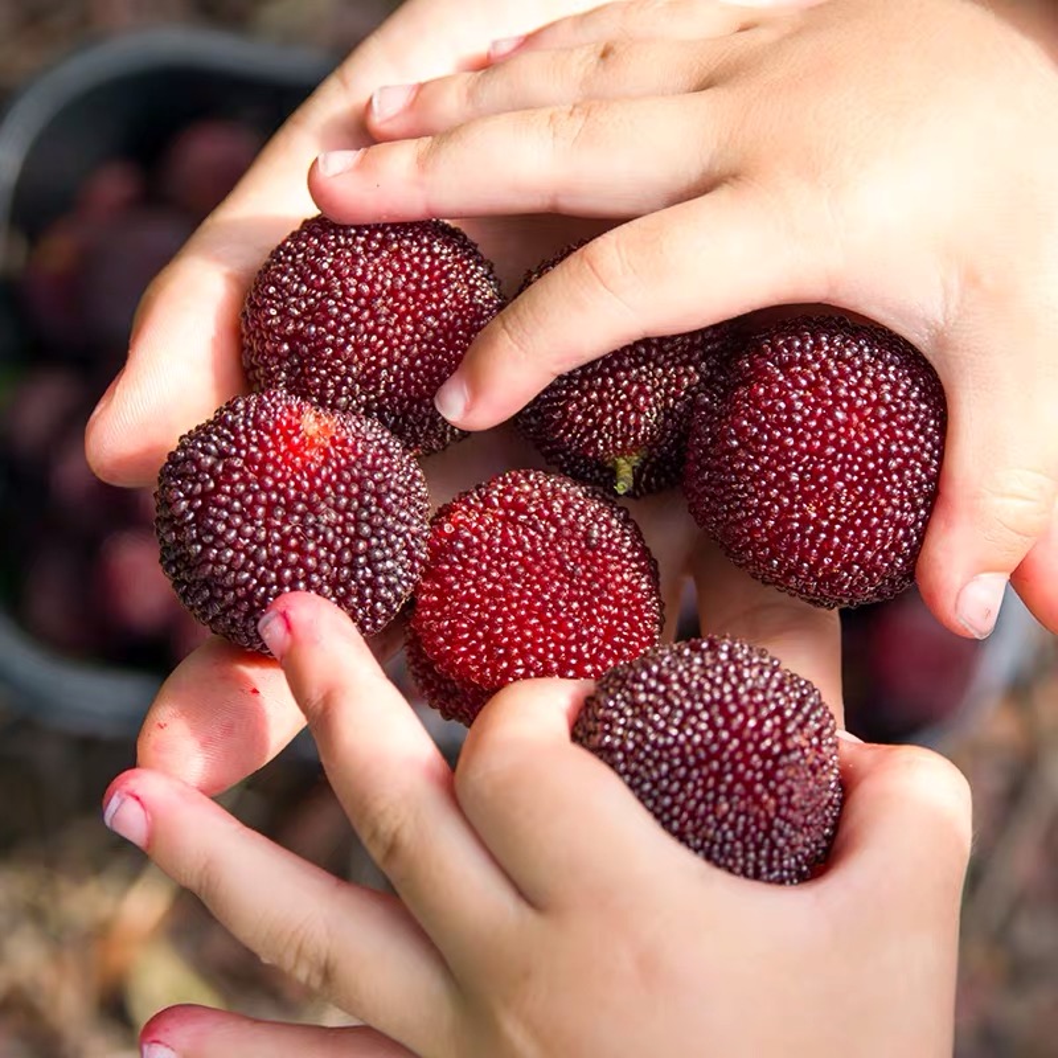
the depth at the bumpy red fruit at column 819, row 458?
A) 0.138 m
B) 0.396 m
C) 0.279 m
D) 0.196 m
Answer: D) 0.196 m
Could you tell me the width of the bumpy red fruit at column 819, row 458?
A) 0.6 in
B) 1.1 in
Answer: B) 1.1 in
